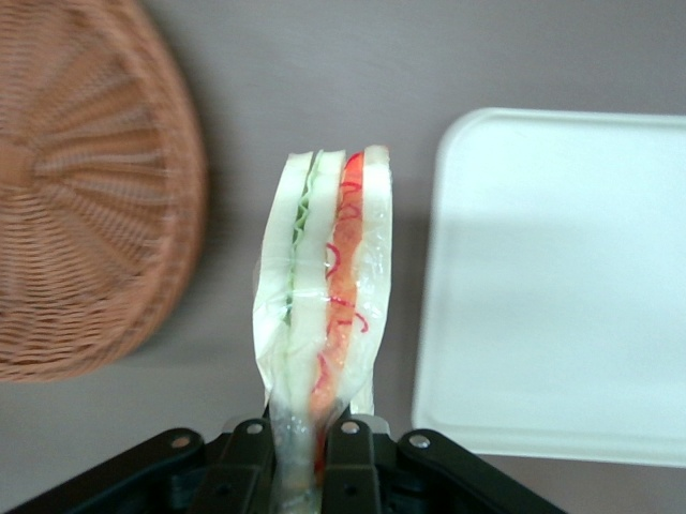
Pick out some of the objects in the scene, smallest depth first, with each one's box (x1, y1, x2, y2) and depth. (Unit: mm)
1. brown wicker basket: [0, 0, 206, 381]; 286 mm
2. white plastic tray: [413, 109, 686, 466]; 315 mm

